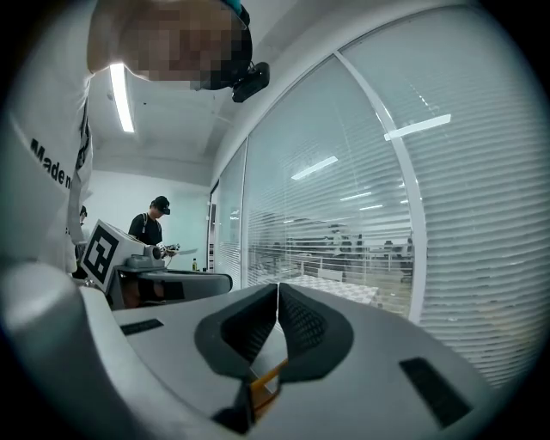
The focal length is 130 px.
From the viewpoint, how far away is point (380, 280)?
312 millimetres

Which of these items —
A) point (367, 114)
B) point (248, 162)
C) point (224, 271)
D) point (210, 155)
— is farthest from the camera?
point (210, 155)

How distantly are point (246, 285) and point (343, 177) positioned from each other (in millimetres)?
966

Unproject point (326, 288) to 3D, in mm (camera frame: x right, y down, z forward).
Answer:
(185, 266, 455)

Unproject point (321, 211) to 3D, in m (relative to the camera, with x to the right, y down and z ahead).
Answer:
(0.174, -0.034, 0.506)

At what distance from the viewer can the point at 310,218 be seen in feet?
1.786

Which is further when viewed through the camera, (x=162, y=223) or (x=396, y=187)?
(x=162, y=223)

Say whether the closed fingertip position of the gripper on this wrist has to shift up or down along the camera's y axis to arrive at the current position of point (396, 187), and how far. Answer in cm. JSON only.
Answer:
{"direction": "up", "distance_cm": 14.9}

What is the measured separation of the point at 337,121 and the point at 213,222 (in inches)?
106.22

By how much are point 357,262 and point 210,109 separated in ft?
8.936

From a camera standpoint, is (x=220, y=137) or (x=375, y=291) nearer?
(x=375, y=291)

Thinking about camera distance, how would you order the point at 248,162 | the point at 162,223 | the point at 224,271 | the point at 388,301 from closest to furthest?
1. the point at 388,301
2. the point at 248,162
3. the point at 224,271
4. the point at 162,223

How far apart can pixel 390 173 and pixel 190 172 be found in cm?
325.3

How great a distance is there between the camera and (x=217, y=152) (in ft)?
8.059

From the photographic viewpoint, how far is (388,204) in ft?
1.040

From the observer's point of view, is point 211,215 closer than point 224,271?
No

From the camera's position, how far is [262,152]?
3.018 ft

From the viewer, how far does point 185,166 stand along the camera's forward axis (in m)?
2.371

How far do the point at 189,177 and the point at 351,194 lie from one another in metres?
3.089

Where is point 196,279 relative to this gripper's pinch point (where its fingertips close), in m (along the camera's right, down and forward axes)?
(-0.076, 0.007, 0.005)

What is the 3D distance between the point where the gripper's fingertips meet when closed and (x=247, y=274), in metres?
0.935

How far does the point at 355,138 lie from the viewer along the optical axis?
39.7 centimetres

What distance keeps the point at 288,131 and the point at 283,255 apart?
73.4cm

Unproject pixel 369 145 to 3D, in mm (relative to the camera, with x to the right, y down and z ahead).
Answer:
(314, -260, 359)

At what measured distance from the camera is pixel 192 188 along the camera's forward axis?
96.19 inches

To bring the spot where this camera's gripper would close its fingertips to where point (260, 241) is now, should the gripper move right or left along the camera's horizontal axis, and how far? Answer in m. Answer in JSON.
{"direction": "left", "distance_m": 0.109}

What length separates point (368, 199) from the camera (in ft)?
1.202
